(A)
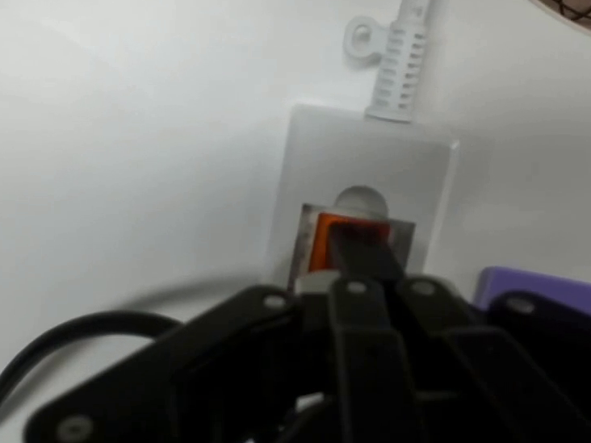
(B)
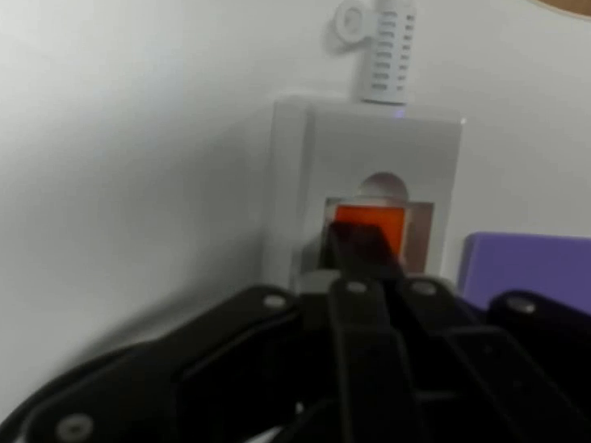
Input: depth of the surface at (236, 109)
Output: 0.194 m
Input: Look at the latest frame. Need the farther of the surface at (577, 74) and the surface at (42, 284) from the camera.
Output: the surface at (577, 74)
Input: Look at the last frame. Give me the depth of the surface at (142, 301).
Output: 0.204 m
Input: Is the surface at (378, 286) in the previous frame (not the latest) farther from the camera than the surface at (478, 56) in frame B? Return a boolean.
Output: false
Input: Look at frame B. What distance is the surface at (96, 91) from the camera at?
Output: 0.181 m
